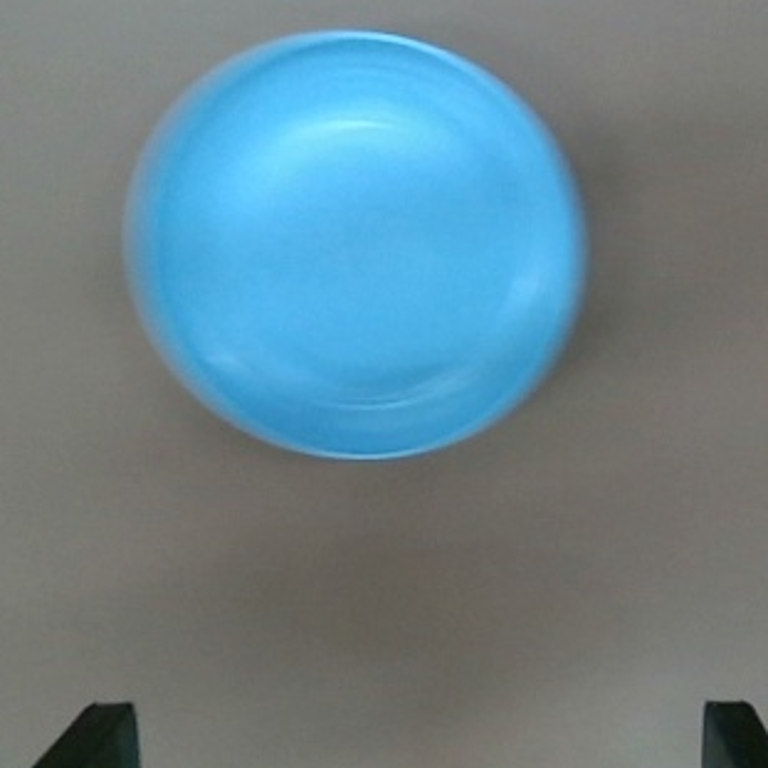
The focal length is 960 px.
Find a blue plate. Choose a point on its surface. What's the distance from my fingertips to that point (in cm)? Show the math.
Where the fingertips would meet: at (424, 723), depth ≈ 16.4 cm
Blue plate: at (359, 240), depth ≈ 44.7 cm
Ahead = object depth − fingertip depth = 44.7 − 16.4 = 28.3 cm
Right of the fingertips ≈ -4.8 cm
Down from the fingertips ≈ -11.8 cm
Distance = √(ahead² + right² + down²) = √(28.3² + (-4.8)² + (-11.8)²) = 31.0 cm
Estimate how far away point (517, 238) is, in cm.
44.8
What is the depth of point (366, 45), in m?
0.405
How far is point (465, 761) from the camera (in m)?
0.561
